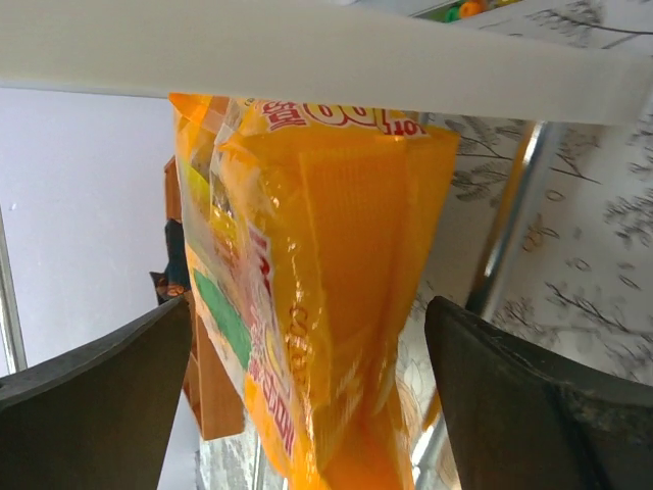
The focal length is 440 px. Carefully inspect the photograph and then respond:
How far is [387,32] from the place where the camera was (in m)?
0.077

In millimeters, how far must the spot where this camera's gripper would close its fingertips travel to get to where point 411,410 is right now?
93

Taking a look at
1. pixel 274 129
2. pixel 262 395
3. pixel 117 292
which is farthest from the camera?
pixel 117 292

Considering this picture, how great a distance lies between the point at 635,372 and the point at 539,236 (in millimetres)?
48

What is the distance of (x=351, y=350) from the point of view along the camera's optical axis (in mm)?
116

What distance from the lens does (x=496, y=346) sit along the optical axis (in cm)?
9.6

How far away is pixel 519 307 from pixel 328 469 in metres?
0.085

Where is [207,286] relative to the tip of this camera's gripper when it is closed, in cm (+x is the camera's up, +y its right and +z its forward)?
(0.2, -4.7, 4.6)

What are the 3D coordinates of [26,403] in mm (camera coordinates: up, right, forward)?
(-23, -44, 62)

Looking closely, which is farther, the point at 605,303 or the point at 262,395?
the point at 262,395

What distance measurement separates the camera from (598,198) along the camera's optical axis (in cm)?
12.9

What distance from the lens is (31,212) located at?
68.2 cm

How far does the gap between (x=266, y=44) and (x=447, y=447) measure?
184mm

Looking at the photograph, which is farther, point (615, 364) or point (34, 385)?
point (615, 364)

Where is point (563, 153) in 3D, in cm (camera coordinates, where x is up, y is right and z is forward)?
(2.8, 7.3, 13.8)

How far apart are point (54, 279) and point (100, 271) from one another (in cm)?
7.2

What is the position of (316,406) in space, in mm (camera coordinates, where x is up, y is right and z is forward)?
(-43, -3, 116)

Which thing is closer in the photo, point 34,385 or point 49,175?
point 34,385

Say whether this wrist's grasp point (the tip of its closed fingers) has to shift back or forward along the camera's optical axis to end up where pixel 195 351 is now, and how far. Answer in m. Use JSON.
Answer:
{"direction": "forward", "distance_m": 0.376}

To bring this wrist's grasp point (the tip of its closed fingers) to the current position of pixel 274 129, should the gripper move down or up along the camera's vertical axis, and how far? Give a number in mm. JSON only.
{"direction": "up", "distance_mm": 49}

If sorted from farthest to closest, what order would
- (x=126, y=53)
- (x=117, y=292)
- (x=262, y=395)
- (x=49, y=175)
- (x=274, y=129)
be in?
(x=117, y=292) → (x=49, y=175) → (x=262, y=395) → (x=274, y=129) → (x=126, y=53)

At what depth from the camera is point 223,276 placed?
0.165 m

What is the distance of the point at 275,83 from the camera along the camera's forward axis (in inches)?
2.86

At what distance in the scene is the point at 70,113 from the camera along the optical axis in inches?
26.46

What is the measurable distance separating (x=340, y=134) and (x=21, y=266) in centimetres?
77.3

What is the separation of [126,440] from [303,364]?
44 millimetres

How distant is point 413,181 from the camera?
10.8 cm
